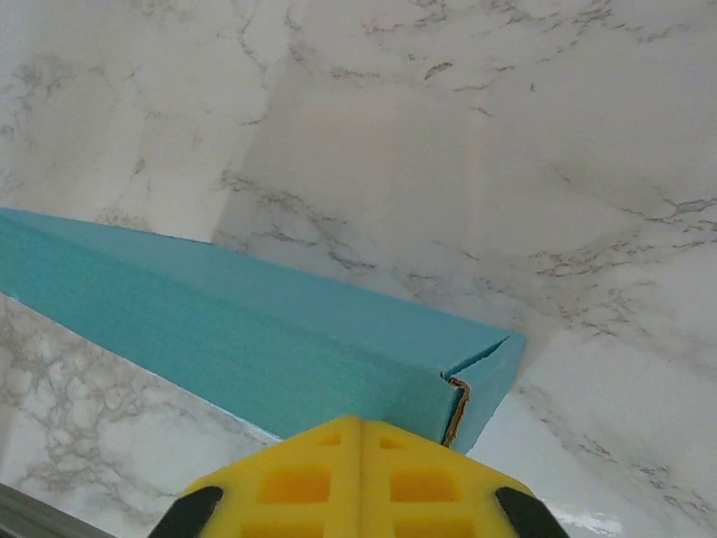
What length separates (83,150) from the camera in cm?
35.2

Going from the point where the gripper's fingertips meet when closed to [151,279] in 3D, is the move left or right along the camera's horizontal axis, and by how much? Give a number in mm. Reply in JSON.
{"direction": "left", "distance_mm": 62}

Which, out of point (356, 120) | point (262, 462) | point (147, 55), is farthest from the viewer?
point (147, 55)

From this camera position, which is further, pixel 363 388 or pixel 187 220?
pixel 187 220

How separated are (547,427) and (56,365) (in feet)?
1.219

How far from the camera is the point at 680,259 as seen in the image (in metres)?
0.178

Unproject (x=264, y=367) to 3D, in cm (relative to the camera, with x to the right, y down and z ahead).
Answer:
(-2.3, 2.3, 10.8)

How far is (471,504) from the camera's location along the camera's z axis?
6.0 cm

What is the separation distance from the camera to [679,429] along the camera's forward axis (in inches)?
6.94

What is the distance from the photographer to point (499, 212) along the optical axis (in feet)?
0.687

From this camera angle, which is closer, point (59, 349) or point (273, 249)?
point (273, 249)

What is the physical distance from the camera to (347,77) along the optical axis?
9.73 inches

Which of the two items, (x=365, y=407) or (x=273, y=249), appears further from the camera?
(x=273, y=249)

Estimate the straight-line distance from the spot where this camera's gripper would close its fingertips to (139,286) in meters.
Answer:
0.083

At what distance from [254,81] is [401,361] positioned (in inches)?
9.45

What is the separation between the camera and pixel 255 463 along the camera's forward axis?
0.233 ft

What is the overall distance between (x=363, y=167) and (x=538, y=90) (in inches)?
3.67

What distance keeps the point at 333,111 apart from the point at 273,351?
18.2 centimetres

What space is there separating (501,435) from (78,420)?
323mm

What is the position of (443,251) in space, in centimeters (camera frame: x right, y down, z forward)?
(4.2, -1.1, 22.1)

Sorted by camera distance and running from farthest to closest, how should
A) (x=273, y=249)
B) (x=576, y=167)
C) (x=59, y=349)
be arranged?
(x=59, y=349) → (x=273, y=249) → (x=576, y=167)

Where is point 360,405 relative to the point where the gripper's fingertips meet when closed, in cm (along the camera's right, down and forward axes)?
(0.0, -0.7, 0.4)

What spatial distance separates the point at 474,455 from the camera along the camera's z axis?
0.694ft

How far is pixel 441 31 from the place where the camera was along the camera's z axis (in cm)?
22.4

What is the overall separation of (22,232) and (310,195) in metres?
0.139

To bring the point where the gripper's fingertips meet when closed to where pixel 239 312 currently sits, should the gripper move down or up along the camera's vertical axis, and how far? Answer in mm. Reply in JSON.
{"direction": "up", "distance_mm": 26}

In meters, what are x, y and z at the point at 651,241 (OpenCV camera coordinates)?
(0.122, -0.013, 0.182)
